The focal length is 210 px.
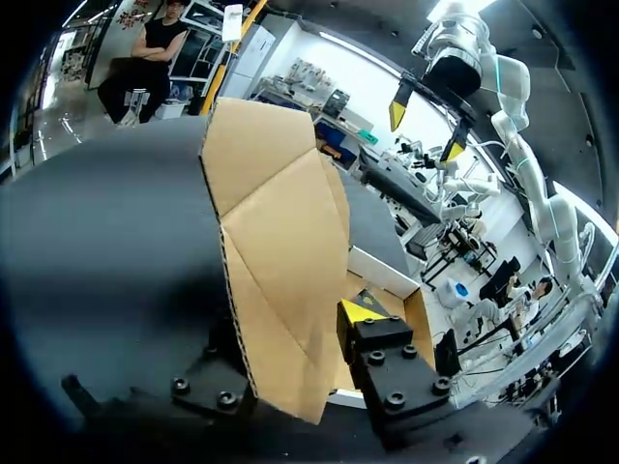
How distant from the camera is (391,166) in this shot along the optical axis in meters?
1.81

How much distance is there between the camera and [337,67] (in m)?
3.59

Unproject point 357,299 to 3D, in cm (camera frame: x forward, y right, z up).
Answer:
(23.0, 5.5, -8.6)

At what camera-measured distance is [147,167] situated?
8.93 inches

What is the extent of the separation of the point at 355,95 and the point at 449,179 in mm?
3731

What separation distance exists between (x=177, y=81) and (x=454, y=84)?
3.38m

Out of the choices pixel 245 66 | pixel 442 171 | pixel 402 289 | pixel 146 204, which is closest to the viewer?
pixel 146 204

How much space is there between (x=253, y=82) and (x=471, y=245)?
4865 millimetres

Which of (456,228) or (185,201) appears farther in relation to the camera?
(456,228)

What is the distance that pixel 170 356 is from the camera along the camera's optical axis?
103mm

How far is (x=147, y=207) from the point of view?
0.18m

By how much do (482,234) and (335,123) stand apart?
15.958 ft

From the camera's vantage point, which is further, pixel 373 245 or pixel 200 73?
pixel 200 73

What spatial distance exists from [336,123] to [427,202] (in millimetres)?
3130

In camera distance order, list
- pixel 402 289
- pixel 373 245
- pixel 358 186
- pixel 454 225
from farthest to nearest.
1. pixel 454 225
2. pixel 358 186
3. pixel 373 245
4. pixel 402 289

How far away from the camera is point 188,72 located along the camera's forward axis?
1.94 meters

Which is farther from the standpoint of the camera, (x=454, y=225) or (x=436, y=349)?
(x=454, y=225)

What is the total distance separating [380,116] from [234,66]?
327.7 cm

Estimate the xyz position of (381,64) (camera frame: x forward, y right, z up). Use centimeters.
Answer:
(328.5, 157.1, 364.5)

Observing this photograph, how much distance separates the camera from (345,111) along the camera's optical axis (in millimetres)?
4071

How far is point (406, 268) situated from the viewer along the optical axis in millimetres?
400

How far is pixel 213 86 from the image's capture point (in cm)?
76.1

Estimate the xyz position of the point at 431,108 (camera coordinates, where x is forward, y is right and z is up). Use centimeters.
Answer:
(358.0, 282.5, 277.7)
